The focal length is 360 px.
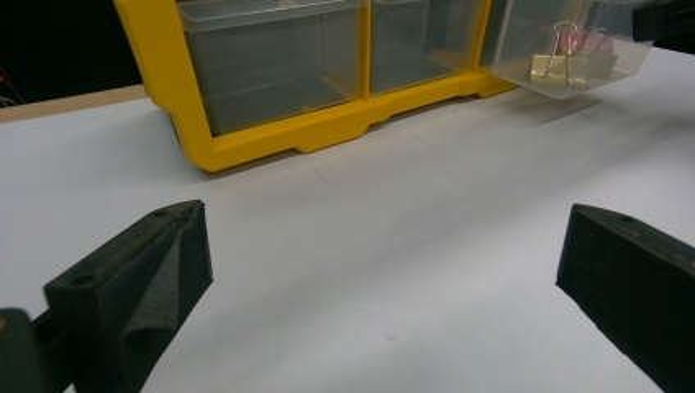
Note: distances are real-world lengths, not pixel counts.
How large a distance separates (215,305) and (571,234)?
14.4 centimetres

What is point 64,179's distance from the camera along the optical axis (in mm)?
240

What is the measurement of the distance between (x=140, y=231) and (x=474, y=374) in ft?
0.42

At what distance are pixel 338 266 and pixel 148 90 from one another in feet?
0.47

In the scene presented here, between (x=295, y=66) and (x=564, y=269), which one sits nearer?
(x=564, y=269)

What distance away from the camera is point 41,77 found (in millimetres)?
966

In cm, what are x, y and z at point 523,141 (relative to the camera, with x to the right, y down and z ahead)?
(14.0, -4.4, 28.1)

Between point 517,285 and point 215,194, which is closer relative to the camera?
point 517,285

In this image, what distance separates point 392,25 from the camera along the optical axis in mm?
257

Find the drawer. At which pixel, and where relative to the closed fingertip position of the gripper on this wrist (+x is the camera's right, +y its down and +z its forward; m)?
[564,40], offset (0.149, -0.122, 0.144)

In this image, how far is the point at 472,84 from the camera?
1.068ft

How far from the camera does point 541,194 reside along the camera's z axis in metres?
0.23

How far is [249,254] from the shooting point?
0.19m

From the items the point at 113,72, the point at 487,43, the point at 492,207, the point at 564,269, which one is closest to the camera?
the point at 564,269

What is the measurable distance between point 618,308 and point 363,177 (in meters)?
0.18

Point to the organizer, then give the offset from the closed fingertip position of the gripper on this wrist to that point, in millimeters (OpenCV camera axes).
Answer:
(328, 123), offset (-24, -61, 147)

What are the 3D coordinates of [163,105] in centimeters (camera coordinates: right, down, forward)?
(-10.2, -5.1, 19.6)

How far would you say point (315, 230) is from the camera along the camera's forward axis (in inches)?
7.96

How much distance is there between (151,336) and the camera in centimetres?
6.8
